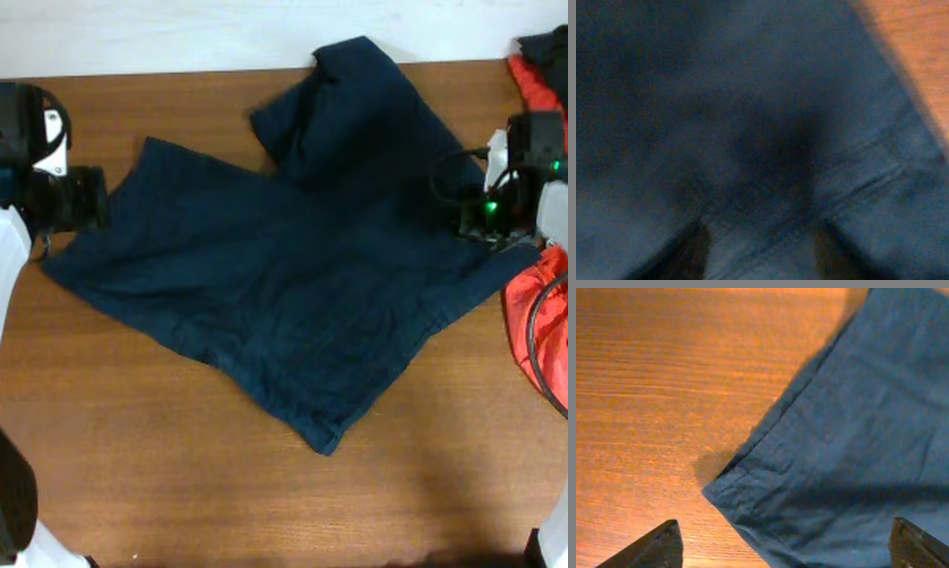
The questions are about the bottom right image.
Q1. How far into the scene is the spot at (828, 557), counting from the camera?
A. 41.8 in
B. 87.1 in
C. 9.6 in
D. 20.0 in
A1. C. 9.6 in

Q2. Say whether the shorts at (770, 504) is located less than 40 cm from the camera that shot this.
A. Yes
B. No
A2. A. Yes

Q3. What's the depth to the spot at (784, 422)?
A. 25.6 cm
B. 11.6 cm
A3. A. 25.6 cm

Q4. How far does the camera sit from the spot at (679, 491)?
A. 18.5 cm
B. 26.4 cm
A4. B. 26.4 cm

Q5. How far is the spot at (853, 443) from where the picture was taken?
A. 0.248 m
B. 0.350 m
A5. A. 0.248 m

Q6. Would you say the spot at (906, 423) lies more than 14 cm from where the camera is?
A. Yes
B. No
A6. A. Yes

